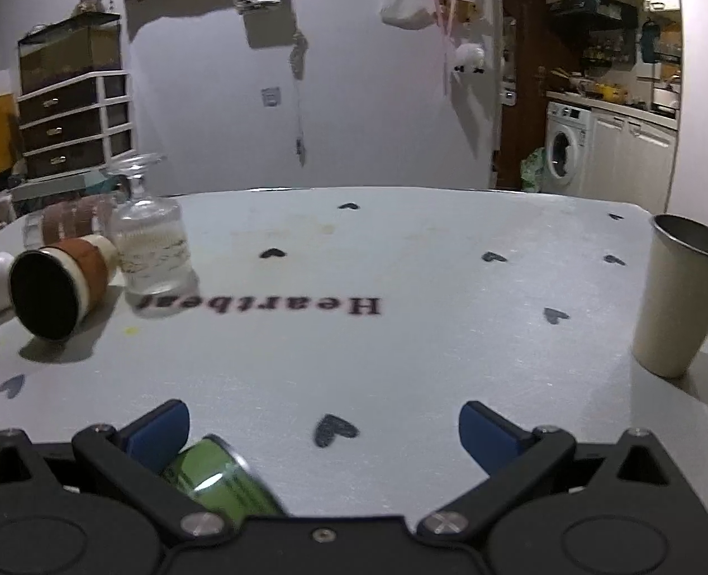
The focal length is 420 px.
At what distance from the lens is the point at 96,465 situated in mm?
65

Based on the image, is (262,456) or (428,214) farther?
(428,214)

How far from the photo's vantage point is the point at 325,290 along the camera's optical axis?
0.36 m

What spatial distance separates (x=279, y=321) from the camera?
31.7cm

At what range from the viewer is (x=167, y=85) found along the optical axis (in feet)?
3.54

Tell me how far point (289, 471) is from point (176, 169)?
1241 millimetres

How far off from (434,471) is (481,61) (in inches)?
44.16

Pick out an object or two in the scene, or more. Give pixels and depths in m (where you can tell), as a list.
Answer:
- upturned glass (151, 244)
- cream tumbler (682, 294): 0.210 m

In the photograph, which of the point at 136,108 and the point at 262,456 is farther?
the point at 136,108

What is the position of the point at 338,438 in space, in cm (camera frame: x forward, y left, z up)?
(21.4, 0.8, -8.2)

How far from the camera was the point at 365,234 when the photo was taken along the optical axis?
0.47 meters

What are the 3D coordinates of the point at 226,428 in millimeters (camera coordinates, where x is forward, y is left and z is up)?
(219, 72, -80)

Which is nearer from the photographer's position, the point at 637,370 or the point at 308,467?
the point at 308,467

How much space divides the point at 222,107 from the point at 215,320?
3.352 ft

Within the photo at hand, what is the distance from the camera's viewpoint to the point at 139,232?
0.34m

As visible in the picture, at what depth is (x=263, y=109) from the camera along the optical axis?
1126 mm

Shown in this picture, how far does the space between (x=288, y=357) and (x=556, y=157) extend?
300.1 cm

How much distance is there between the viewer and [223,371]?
0.26 metres
